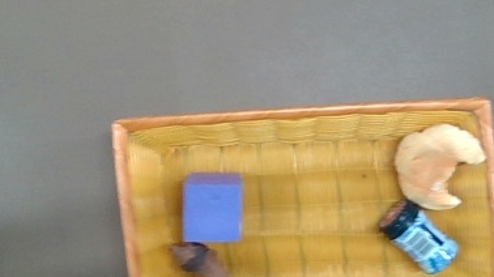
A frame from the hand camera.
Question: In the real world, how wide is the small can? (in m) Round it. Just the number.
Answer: 0.04

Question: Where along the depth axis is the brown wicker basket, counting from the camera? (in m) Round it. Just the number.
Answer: 0.58

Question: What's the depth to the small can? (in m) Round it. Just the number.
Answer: 0.55

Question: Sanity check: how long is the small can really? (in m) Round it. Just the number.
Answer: 0.09

